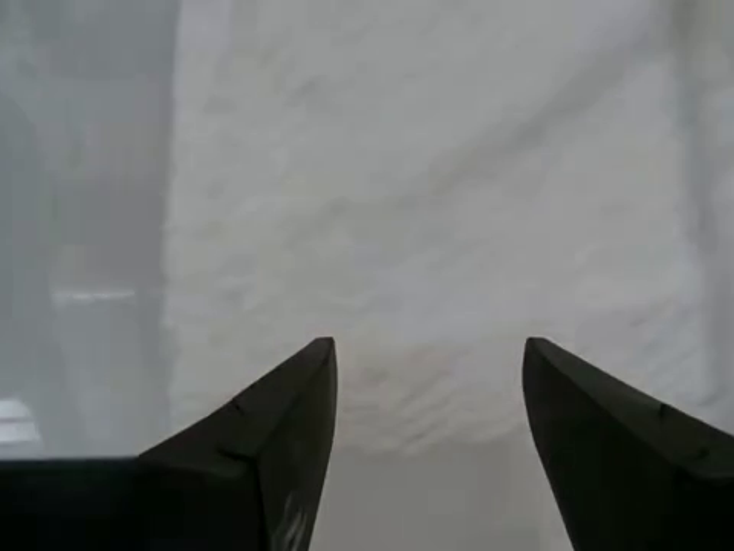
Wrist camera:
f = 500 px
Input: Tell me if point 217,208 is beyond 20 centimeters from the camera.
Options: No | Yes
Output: Yes
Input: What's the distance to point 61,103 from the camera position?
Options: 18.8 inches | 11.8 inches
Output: 11.8 inches
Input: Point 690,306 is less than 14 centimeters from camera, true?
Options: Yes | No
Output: No
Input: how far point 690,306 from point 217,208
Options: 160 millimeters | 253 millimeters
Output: 253 millimeters
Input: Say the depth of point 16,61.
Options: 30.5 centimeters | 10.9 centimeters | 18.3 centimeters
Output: 30.5 centimeters
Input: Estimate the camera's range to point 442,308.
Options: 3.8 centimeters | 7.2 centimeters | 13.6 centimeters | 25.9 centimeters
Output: 25.9 centimeters
